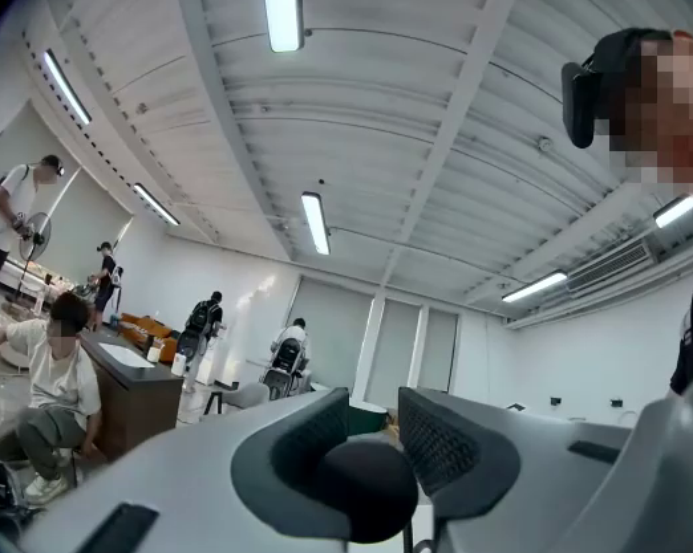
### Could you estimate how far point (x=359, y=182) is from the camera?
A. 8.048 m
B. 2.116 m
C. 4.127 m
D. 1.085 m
B. 2.116 m

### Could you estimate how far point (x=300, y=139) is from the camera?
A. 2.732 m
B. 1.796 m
B. 1.796 m

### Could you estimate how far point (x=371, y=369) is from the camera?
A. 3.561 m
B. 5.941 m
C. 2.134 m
A. 3.561 m

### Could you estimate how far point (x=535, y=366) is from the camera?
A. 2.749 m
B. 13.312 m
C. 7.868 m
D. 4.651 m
A. 2.749 m

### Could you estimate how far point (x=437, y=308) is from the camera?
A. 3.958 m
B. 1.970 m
A. 3.958 m

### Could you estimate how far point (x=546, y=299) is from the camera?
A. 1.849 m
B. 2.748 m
B. 2.748 m

